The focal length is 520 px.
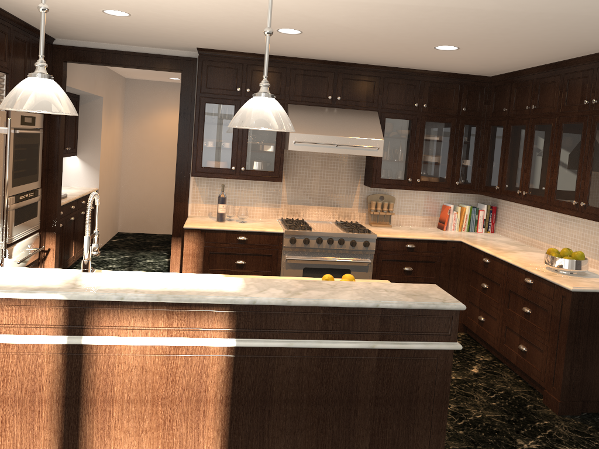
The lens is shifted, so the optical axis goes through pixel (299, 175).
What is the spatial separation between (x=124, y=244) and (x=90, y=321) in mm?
6068

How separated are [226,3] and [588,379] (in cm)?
356

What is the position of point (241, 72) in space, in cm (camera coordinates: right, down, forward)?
(-57, -101, 508)

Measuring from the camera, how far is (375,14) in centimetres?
324

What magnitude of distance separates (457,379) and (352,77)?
293cm

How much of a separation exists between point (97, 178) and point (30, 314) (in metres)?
5.38

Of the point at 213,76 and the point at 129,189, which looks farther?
the point at 129,189

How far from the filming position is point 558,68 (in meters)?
4.34

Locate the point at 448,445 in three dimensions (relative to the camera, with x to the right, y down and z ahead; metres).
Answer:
(0.90, 1.63, 3.12)

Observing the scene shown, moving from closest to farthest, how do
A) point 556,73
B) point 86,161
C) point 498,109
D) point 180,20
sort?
point 180,20, point 556,73, point 498,109, point 86,161

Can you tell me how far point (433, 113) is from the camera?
5392 millimetres

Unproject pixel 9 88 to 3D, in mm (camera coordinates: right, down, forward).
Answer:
(-2324, -698, 4133)

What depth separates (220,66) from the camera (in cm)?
504

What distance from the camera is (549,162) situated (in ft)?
14.4

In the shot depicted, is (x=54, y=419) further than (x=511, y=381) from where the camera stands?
No

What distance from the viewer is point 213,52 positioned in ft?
16.5

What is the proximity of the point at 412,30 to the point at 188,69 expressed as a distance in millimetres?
2566

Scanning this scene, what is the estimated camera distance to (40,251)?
16.7ft

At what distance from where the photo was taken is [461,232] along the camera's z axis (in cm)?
561

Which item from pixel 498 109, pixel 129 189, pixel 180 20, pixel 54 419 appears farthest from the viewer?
pixel 129 189

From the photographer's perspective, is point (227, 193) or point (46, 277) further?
point (227, 193)

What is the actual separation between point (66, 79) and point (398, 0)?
3.76 m

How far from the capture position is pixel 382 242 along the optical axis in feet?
16.7
